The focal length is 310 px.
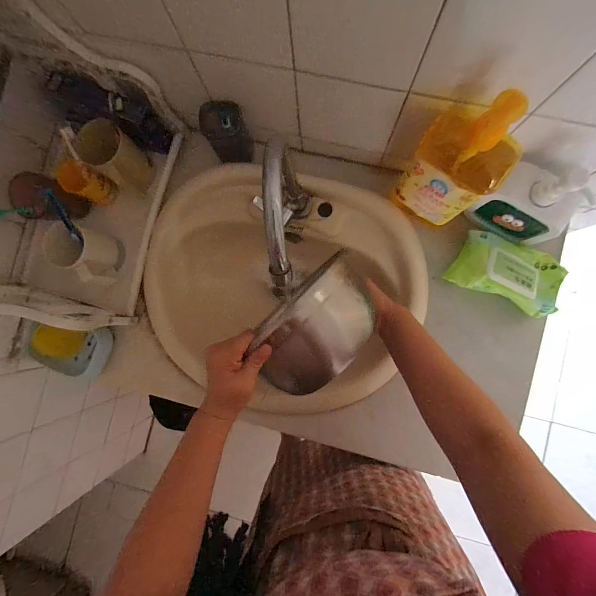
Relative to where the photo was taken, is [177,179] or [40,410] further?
[40,410]

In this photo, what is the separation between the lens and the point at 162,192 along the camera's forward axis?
567mm

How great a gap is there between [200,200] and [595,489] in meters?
1.735

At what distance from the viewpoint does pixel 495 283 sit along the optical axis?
19.54 inches

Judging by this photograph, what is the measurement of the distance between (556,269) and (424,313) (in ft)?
0.706

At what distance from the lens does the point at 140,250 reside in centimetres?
57.3

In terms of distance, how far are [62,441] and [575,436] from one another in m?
1.758

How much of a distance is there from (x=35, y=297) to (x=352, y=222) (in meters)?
0.627

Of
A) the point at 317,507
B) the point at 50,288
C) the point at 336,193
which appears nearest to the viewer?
the point at 317,507

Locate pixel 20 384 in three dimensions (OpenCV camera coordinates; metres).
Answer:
(-0.582, 0.181, 0.640)

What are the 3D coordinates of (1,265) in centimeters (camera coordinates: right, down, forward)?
(-51.9, -5.6, 53.4)

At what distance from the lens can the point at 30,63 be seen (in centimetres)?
48.1

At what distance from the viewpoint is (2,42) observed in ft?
1.446

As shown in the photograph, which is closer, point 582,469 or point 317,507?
point 317,507

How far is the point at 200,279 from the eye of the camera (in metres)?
0.579

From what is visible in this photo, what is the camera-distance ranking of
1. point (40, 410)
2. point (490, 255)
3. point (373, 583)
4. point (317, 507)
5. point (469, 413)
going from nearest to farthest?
point (373, 583), point (469, 413), point (317, 507), point (490, 255), point (40, 410)

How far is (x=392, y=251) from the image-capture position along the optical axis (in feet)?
1.758

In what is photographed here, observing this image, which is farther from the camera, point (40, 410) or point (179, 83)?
point (40, 410)

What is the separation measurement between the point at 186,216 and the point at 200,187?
0.062 meters

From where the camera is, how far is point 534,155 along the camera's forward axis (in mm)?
430

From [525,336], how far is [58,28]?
83.5 cm

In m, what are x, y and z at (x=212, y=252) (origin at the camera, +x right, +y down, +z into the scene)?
(-0.163, -0.086, 0.584)

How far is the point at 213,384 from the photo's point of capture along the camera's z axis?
0.359 m
